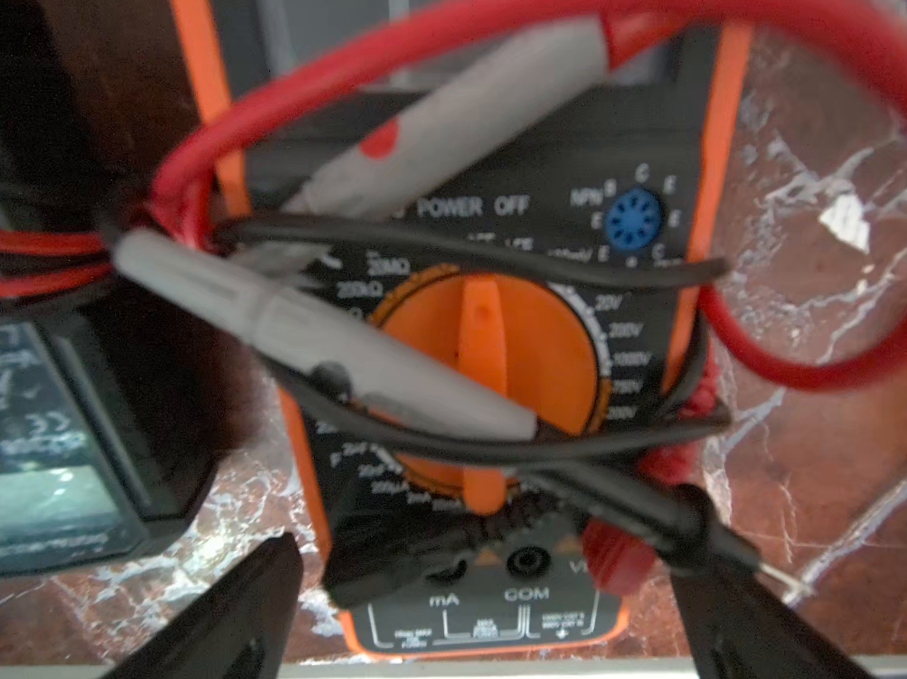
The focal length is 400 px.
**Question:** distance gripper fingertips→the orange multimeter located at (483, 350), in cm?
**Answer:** 5.7cm

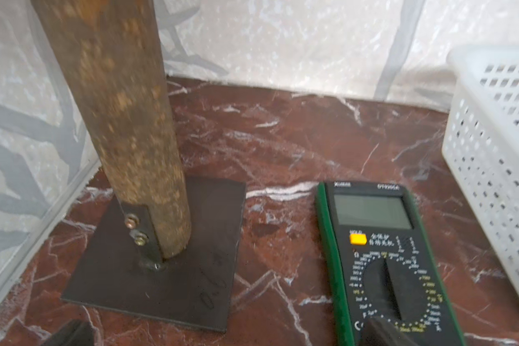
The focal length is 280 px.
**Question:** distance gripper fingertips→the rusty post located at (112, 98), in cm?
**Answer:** 10.9cm

